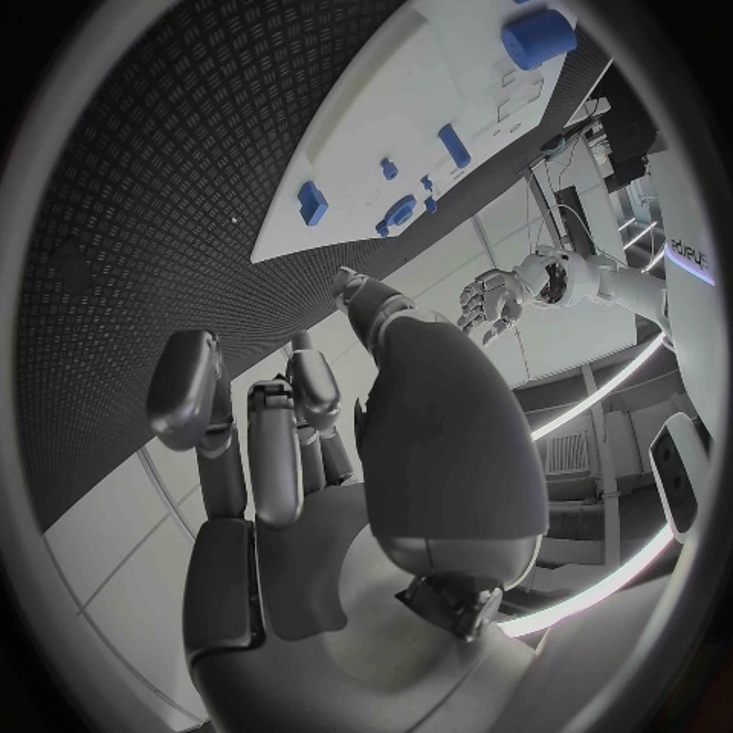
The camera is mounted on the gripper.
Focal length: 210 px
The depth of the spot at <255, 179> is 4.3 inches.
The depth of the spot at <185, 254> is 4.5 inches.
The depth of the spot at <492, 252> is 49.4 inches.
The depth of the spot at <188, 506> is 37.6 inches.
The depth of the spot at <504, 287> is 14.3 inches.
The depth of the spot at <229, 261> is 6.5 inches.
